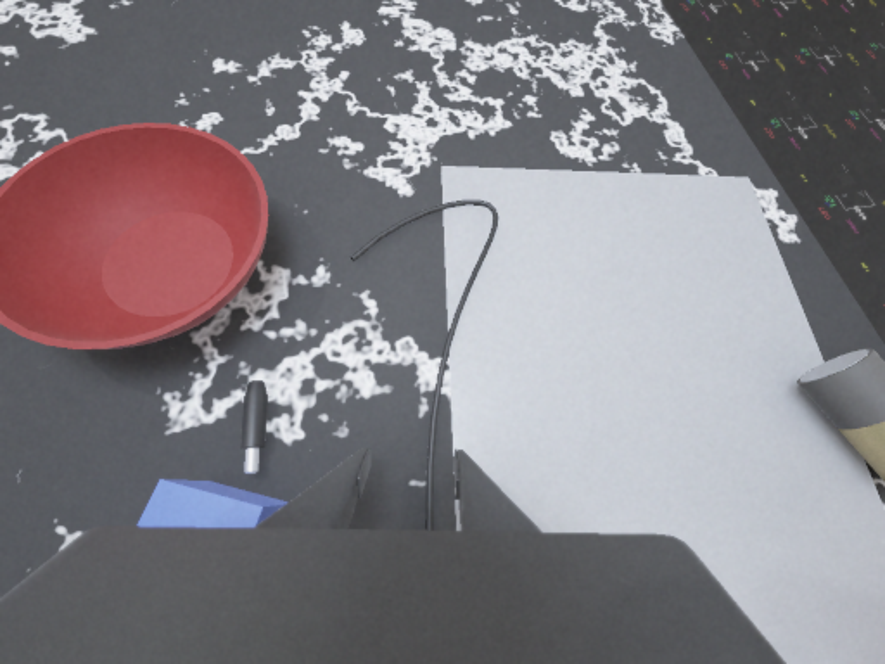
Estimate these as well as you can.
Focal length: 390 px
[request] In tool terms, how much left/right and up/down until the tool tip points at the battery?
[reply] right: 8 inches and up: 0 inches
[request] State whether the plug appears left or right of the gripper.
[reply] left
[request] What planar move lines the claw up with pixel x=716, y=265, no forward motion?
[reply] right: 7 inches and up: 3 inches
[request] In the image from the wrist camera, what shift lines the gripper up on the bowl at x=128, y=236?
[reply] left: 6 inches and up: 3 inches
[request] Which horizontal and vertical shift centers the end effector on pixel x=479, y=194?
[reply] right: 1 inch and up: 4 inches
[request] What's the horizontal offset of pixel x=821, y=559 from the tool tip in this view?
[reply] right: 7 inches
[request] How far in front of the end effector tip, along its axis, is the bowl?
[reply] 3 inches
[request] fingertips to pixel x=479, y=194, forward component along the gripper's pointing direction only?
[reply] 4 inches
